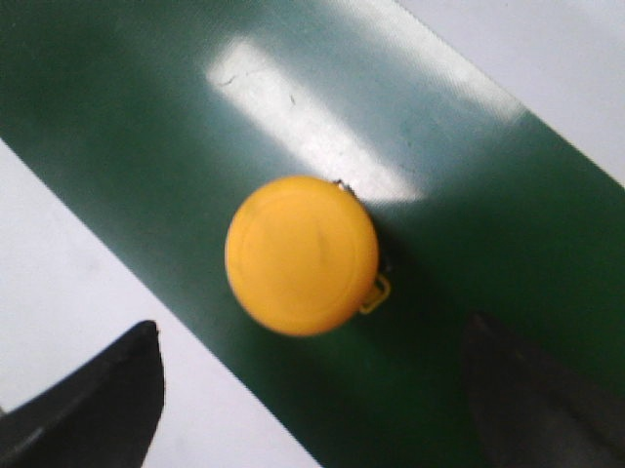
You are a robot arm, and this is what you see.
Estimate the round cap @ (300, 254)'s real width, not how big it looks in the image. roughly 1.7 inches
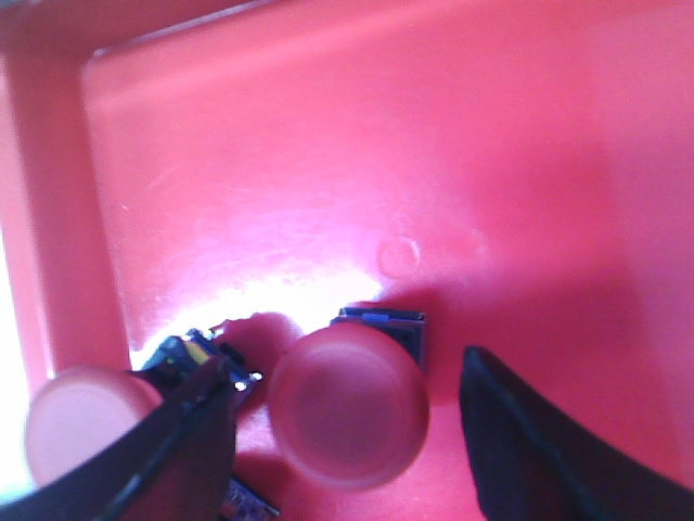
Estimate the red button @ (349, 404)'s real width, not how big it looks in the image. roughly 1.5 inches
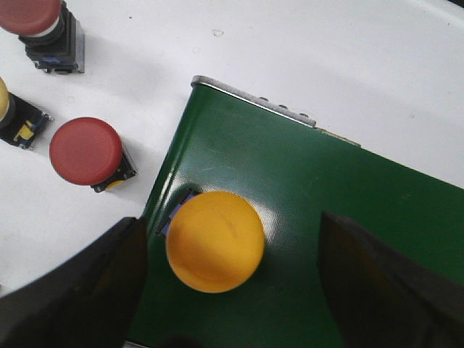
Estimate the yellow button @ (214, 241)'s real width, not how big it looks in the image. roughly 1.5 inches
